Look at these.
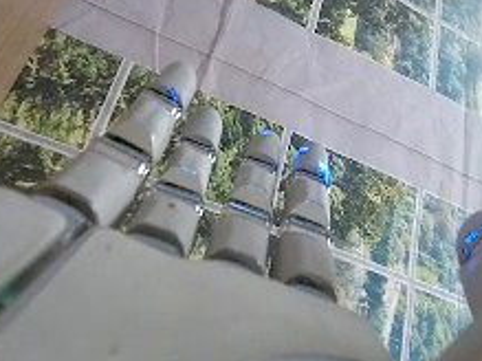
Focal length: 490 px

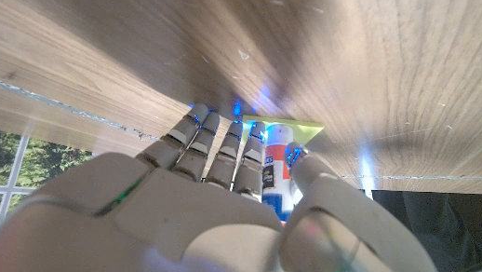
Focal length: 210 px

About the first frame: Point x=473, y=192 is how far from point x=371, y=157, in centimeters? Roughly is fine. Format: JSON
{"value_cm": 17}
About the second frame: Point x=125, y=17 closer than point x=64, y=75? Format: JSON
{"value": true}
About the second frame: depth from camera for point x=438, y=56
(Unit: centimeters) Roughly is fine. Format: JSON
{"value_cm": 8}
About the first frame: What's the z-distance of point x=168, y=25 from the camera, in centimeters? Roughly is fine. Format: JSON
{"value_cm": 59}
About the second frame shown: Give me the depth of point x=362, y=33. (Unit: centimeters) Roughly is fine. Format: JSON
{"value_cm": 7}
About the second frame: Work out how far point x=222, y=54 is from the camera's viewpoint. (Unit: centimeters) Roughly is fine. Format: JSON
{"value_cm": 8}
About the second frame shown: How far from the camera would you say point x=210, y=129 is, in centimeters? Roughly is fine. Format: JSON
{"value_cm": 11}
